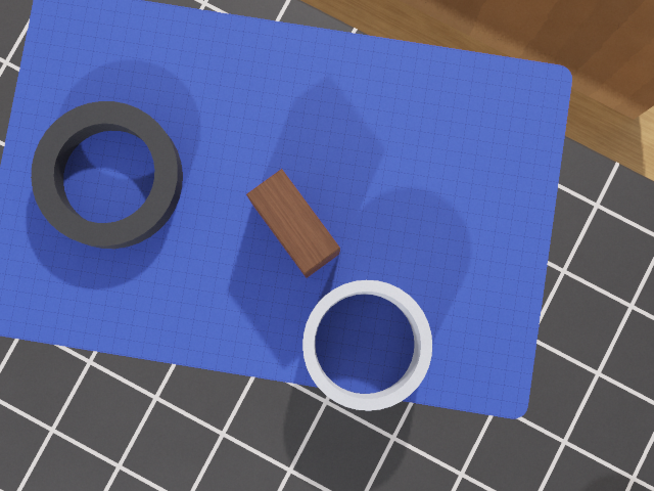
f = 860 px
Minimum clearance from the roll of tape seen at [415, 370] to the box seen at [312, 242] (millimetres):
21
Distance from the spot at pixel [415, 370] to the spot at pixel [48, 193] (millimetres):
302
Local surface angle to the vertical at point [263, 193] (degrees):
90
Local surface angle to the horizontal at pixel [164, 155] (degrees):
0
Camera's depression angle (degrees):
84
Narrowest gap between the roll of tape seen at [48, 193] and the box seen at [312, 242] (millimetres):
56
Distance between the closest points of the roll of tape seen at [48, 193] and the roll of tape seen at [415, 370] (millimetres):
133
